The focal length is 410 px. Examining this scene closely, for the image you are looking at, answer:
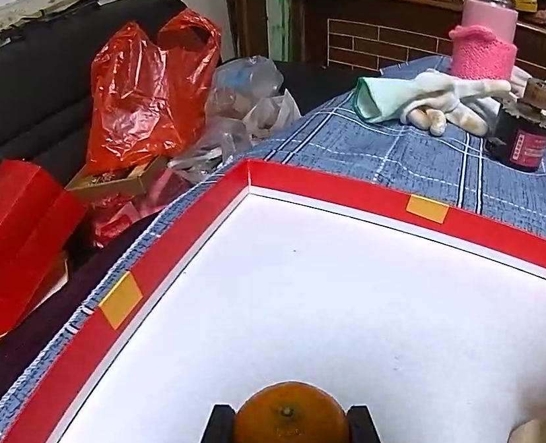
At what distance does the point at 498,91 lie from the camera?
0.37 meters

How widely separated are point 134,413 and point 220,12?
1749 millimetres

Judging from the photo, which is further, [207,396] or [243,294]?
[243,294]

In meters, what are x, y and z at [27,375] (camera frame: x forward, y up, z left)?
(0.177, -0.074, 0.132)

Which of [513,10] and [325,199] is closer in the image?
[325,199]

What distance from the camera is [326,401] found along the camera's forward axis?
0.10 meters

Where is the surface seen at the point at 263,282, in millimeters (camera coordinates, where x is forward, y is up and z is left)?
(220, -33, 5)

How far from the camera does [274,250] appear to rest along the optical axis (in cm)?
24.1

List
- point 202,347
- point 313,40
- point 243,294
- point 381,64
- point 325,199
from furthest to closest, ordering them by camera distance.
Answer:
point 313,40 → point 381,64 → point 325,199 → point 243,294 → point 202,347

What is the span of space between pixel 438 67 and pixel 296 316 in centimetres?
56.9

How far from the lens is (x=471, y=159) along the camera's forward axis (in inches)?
13.79

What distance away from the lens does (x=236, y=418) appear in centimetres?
10.1

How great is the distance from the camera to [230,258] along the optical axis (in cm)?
23.7

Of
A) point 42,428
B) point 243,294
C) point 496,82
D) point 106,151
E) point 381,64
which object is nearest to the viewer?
point 42,428

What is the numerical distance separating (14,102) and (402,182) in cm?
94.4

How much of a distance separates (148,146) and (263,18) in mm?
1049

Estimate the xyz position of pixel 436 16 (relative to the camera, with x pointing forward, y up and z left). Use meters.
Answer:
(1.026, 0.631, -0.455)

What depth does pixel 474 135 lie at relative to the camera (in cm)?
39.3

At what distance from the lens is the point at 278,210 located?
0.27 meters

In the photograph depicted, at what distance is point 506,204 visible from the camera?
29.3 cm

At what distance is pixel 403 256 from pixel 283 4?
59.80 inches

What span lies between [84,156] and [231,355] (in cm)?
93.7
